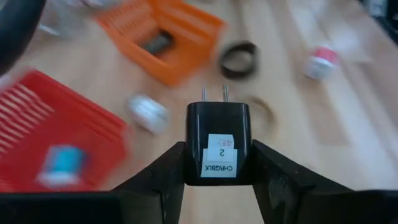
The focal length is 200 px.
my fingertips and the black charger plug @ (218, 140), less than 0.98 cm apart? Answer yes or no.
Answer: No
